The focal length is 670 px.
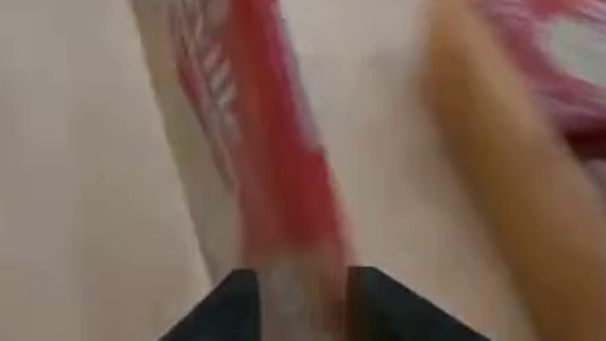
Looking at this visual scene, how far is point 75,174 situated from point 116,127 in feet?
0.109

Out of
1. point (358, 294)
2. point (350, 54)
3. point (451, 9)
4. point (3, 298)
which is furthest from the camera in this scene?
point (350, 54)

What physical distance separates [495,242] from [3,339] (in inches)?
7.90

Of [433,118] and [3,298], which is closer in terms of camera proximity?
[3,298]

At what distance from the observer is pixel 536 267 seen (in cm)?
26.3

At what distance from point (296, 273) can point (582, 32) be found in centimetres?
24.1

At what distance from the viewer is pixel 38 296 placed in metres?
0.239

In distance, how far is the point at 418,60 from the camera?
36.1cm

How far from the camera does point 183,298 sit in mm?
249

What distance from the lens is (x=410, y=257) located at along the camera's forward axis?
28.2cm

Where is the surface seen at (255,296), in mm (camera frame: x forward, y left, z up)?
(92, 7, -18)

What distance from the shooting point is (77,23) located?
1.127 ft

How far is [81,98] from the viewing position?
1.014ft

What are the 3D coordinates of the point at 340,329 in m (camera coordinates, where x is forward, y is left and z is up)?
(0.111, -0.006, -0.026)

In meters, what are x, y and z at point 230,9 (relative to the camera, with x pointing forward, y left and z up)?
(0.137, 0.015, 0.033)

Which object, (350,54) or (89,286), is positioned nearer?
(89,286)

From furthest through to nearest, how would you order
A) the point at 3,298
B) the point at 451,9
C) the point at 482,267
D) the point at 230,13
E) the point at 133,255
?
the point at 451,9 > the point at 482,267 > the point at 133,255 > the point at 3,298 > the point at 230,13

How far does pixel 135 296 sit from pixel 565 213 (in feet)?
0.518

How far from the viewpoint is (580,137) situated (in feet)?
0.895

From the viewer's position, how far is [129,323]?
0.239 m

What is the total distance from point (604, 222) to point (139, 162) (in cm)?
18.2

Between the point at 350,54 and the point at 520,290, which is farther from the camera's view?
the point at 350,54

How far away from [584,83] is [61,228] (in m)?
0.223
